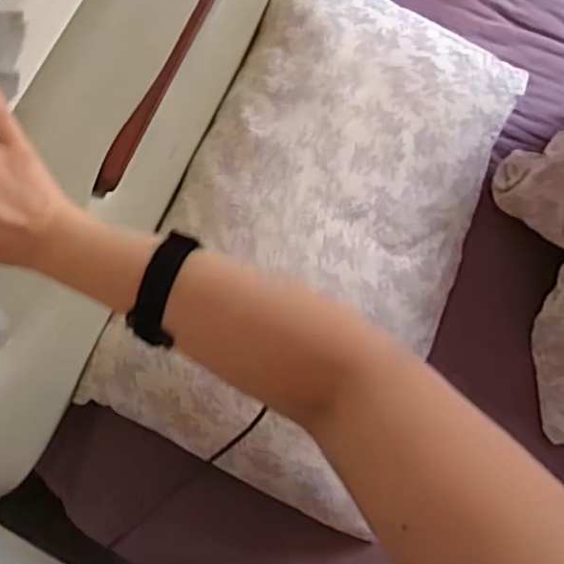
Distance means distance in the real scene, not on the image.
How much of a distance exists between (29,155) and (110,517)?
583mm

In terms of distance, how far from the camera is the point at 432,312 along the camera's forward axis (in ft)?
3.048

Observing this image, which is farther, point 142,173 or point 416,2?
point 416,2

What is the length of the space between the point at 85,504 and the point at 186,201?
0.424 metres

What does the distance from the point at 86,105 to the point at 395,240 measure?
46.5 centimetres

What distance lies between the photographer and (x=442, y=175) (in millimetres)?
894

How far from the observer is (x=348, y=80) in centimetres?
84.1

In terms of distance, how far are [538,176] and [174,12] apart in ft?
1.797

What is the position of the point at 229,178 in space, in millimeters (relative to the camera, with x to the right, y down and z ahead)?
(-69, -135, 796)

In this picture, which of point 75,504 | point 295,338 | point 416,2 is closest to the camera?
point 295,338

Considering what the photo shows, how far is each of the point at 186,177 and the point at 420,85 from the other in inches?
13.49

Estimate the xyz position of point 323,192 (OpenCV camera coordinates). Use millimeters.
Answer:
(48, -117, 814)

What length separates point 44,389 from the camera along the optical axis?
34.67 inches

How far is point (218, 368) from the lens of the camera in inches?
16.10

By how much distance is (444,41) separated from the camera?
913 mm

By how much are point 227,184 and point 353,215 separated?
165 mm

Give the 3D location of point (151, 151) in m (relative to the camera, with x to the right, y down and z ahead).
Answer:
(-0.168, -0.168, 0.775)

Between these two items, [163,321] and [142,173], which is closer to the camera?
[163,321]

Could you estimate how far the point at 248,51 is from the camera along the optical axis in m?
0.868

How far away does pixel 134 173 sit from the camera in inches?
29.52

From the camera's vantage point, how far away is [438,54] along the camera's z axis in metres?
0.891

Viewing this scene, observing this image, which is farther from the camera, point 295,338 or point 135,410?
point 135,410

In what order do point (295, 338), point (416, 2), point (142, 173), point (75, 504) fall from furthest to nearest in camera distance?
point (416, 2) > point (75, 504) > point (142, 173) > point (295, 338)
